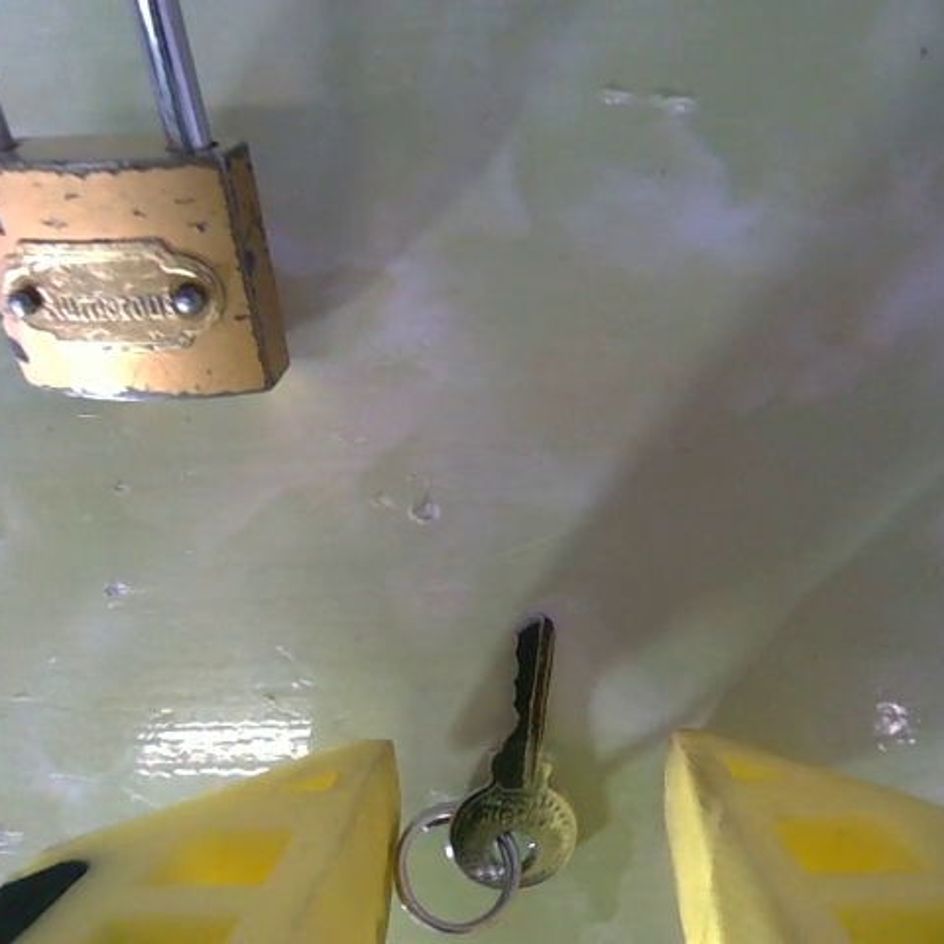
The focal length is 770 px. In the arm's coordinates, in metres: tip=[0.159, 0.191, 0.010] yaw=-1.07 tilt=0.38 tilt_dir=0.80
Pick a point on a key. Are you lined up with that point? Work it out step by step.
Key: at (526, 718)
Going straight down, the gripper lands at: (532, 769)
Offset right in the image ≈ -0.001 m
Offset up in the image ≈ 0.006 m
Image right, in the arm's axes = (cos(yaw), sin(yaw)) = (cos(-1.07), sin(-1.07)) = (0.480, -0.877)
Image up, in the arm's axes = (-sin(yaw), cos(yaw)) = (0.877, 0.480)
Move = offset right × image right + offset up × image up = -0.001 × (0.480, -0.877) + 0.006 × (0.877, 0.480) = (0.005, 0.004) m
New position = tip + move = (0.159, 0.191) + (0.005, 0.004) = (0.164, 0.195) m
Distance to move = √(0.005² + 0.004²) = 0.006 m
Lined up (within 0.02 m)? 0.006 < 0.02, so yes
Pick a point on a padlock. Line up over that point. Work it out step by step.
Padlock: at (115, 276)
Going straight down, the gripper lands at: (532, 769)
Offset right in the image ≈ -0.040 m
Offset up in the image ≈ 0.058 m
Image right, in the arm's axes = (cos(yaw), sin(yaw)) = (cos(-1.07), sin(-1.07)) = (0.480, -0.877)
Image up, in the arm's axes = (-sin(yaw), cos(yaw)) = (0.877, 0.480)
Move = offset right × image right + offset up × image up = -0.040 × (0.480, -0.877) + 0.058 × (0.877, 0.480) = (0.032, 0.063) m
New position = tip + move = (0.159, 0.191) + (0.032, 0.063) = (0.191, 0.254) m
Distance to move = √(0.032² + 0.063²) = 0.071 m
Lined up before moving (within 0.02 m)? 0.071 ≥ 0.02, so no
